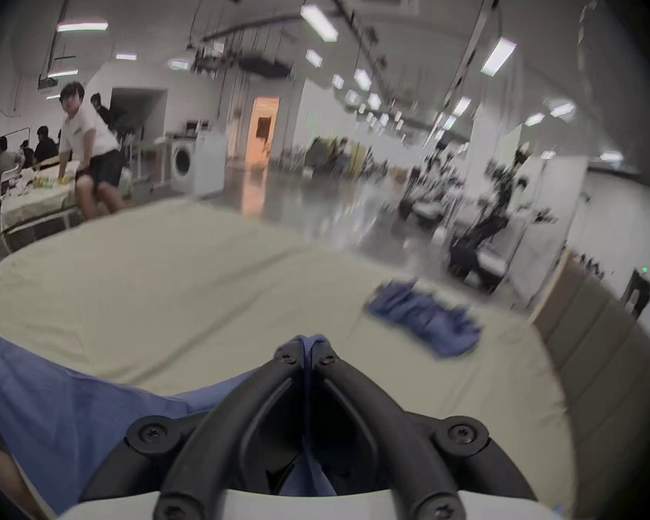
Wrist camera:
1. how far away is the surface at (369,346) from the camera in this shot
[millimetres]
Roughly 480 millimetres from the viewpoint.
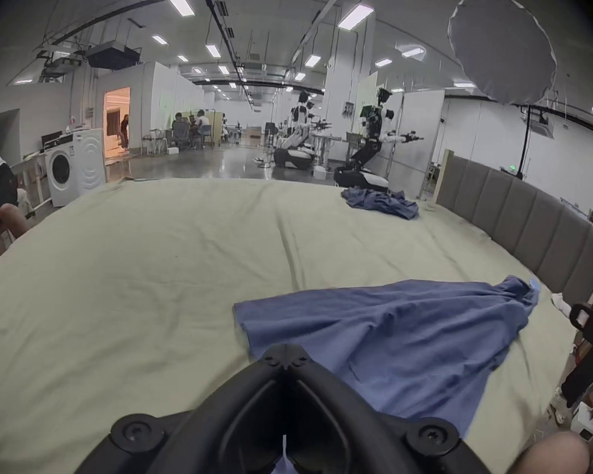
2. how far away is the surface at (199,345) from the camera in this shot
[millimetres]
Roughly 209 millimetres from the viewpoint.
